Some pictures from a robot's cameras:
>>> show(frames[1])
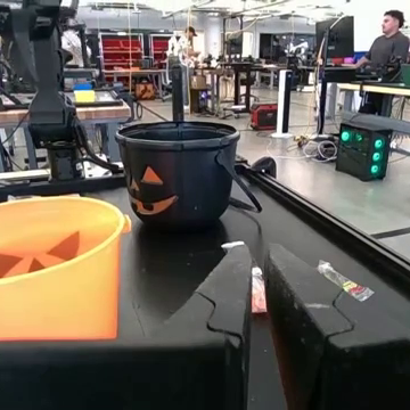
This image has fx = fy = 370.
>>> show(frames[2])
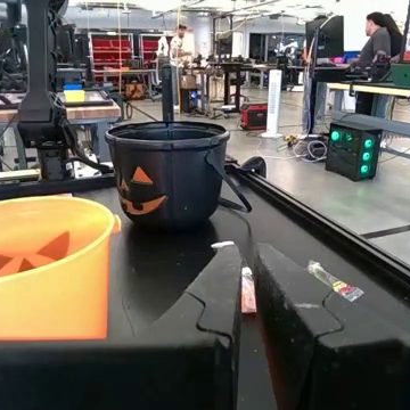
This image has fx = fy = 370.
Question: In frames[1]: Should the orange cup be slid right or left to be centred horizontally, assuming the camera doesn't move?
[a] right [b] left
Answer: [a]

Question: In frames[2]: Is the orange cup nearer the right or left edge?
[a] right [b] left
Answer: [b]

